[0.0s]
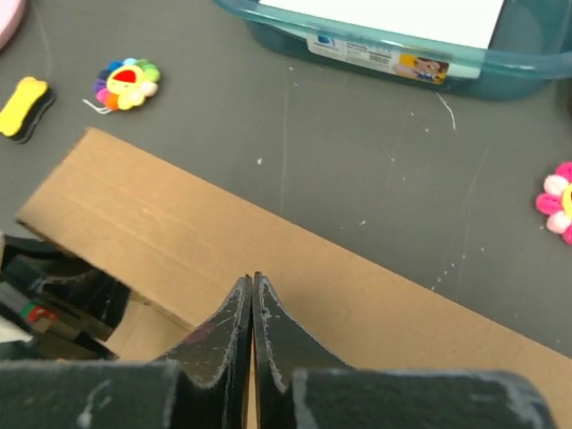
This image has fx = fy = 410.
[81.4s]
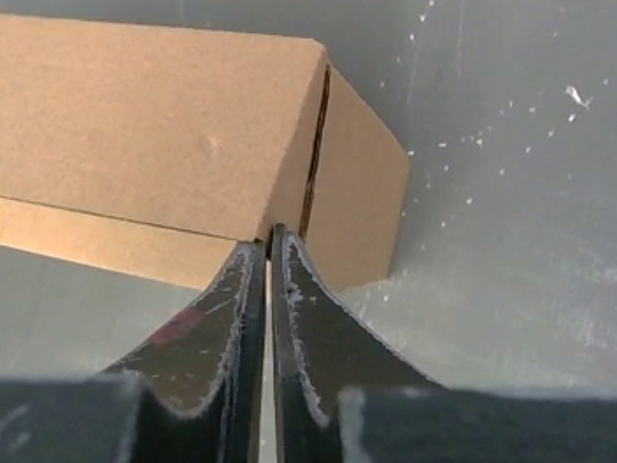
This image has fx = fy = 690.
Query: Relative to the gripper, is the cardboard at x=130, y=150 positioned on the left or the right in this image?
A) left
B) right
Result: A)
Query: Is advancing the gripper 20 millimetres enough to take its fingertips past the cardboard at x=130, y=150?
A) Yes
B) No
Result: B)
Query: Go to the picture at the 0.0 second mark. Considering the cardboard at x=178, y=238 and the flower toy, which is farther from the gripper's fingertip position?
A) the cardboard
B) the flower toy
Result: B)
